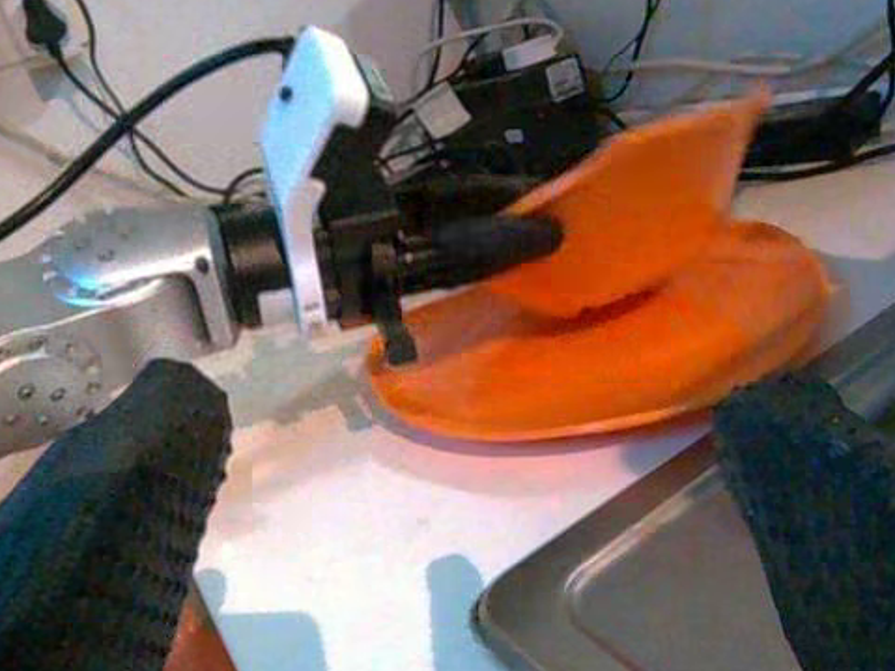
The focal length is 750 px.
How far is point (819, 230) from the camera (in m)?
0.428
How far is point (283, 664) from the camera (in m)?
0.265
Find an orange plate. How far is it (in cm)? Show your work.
Position in the image: (503, 372)
Opposite edges: (384, 399), (828, 290)
Apparent span = sqrt((828 - 384)^2 + (399 - 290)^2) = 457 px
Actual span ≈ 21.6 cm
Distance from the camera = focal length * actual span / apparent span = 750 * 21.6 / 457 = 35.4 cm
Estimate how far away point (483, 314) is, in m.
0.431
